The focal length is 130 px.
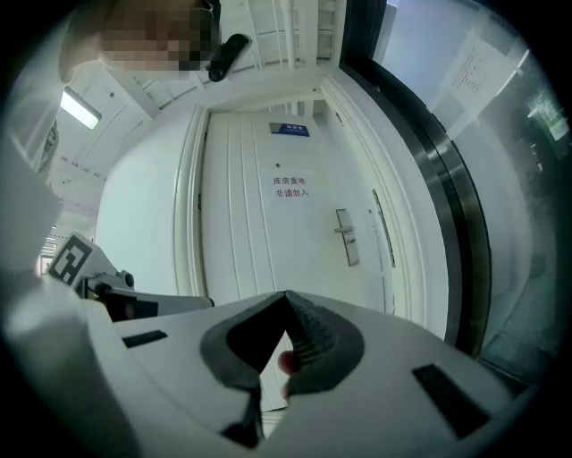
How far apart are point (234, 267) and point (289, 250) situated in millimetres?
272

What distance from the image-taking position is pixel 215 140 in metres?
0.714

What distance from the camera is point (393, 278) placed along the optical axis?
1.614 ft

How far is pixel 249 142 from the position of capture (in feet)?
2.517

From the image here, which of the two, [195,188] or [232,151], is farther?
[232,151]

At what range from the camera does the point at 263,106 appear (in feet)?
2.758

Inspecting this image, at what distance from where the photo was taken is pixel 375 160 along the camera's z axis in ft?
1.734

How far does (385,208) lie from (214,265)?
2.637 ft

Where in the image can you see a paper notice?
(479, 58)

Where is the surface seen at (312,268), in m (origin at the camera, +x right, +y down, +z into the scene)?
(0.132, 0.215, 0.676)

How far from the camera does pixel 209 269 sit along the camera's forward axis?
0.547m

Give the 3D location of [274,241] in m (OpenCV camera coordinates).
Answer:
(-0.059, 0.072, 0.659)

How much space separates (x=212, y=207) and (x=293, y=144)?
2.201ft

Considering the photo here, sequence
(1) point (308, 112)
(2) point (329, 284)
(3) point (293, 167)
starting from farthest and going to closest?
(1) point (308, 112)
(3) point (293, 167)
(2) point (329, 284)

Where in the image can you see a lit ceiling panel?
(79,106)

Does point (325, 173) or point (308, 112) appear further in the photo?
point (308, 112)

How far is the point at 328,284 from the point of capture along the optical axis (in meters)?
0.677

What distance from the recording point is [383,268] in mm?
953

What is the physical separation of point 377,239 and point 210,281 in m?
1.221
